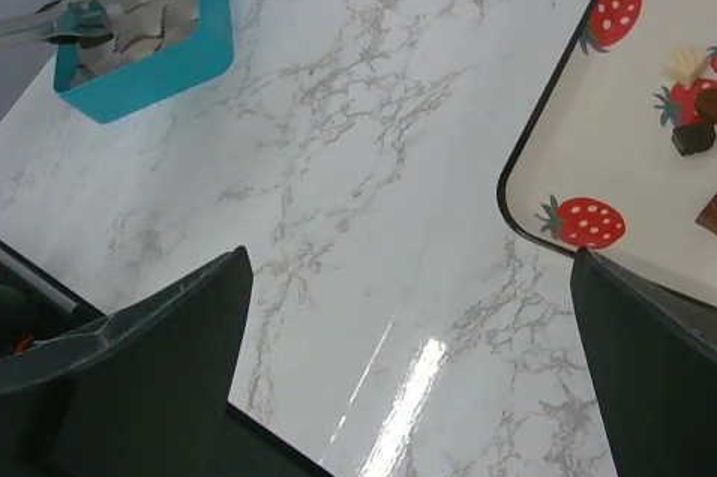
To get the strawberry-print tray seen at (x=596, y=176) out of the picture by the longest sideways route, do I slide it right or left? left
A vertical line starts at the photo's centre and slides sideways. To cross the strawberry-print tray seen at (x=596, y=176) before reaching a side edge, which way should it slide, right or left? right
